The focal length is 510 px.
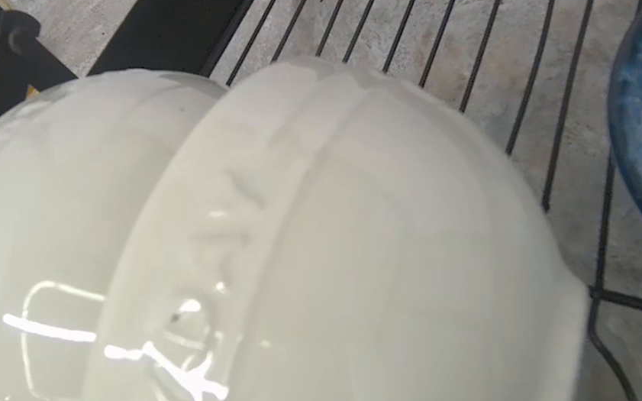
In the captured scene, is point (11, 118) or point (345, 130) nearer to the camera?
point (345, 130)

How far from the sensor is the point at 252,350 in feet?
0.210

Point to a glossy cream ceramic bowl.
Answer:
(340, 326)

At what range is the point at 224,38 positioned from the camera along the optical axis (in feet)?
0.785

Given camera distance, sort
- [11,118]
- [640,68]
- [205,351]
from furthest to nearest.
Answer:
[640,68], [11,118], [205,351]

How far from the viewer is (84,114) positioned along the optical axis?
96 millimetres

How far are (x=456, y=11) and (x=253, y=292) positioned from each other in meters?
0.209

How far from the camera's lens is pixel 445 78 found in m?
0.223

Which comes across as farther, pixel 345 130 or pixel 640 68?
pixel 640 68

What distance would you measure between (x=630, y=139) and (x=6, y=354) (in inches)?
4.95

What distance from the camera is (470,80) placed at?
0.215m

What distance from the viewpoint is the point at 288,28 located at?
0.267 metres

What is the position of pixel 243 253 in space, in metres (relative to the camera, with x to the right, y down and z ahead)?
(-0.010, 0.007, 0.067)

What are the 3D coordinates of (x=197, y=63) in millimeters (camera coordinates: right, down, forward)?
(-55, -57, 227)

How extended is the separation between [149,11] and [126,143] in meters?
0.131

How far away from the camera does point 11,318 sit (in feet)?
0.263

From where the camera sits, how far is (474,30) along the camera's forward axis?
22.9 centimetres
